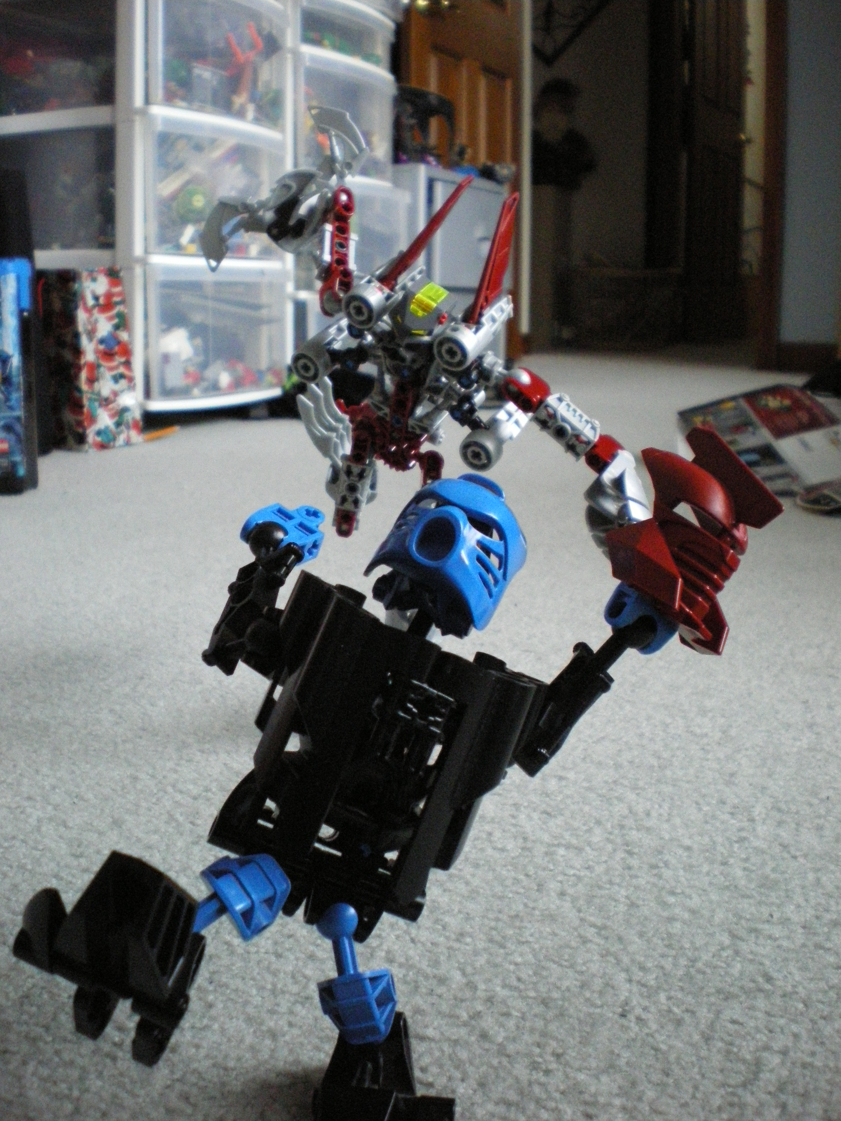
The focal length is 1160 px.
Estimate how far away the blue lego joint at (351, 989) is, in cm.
28.8
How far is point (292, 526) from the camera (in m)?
0.296
